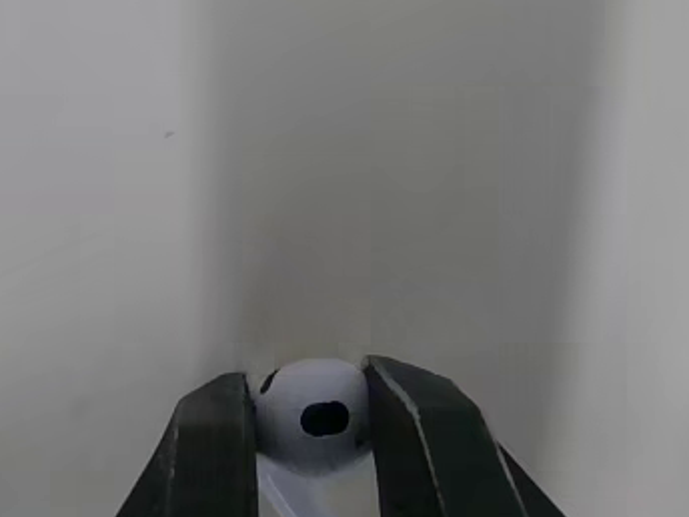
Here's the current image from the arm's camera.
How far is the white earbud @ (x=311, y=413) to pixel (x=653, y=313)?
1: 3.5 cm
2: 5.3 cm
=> 2
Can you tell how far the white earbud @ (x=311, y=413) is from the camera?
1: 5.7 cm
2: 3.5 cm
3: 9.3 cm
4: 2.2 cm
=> 3
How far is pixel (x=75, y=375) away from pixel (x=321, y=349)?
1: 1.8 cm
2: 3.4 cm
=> 2
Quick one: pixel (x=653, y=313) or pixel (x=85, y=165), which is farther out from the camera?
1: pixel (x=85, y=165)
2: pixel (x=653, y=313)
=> 2
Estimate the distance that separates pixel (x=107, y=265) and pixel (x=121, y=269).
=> 0.2 cm.
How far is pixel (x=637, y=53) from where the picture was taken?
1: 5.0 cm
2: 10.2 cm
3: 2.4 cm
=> 2
